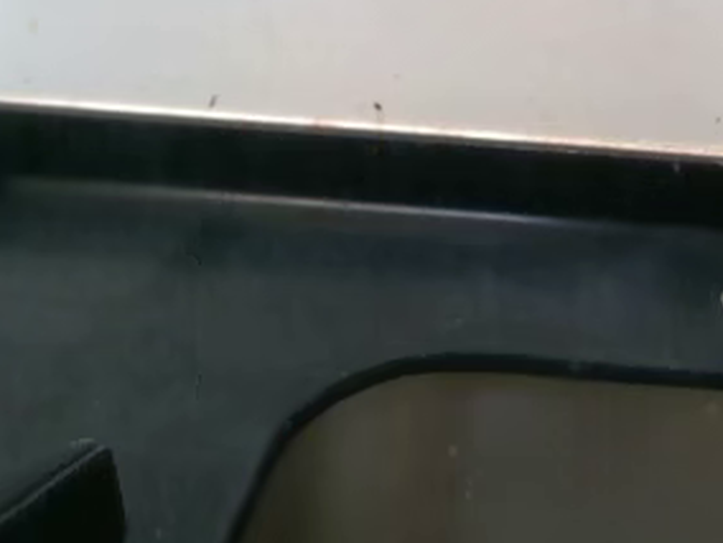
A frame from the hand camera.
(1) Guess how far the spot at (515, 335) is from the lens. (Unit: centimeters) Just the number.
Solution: 40.4
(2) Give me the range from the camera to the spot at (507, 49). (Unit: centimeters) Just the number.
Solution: 49.5
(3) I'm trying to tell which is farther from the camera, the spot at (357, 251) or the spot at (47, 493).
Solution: spot at (357, 251)
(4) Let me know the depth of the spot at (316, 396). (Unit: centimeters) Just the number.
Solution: 37.0
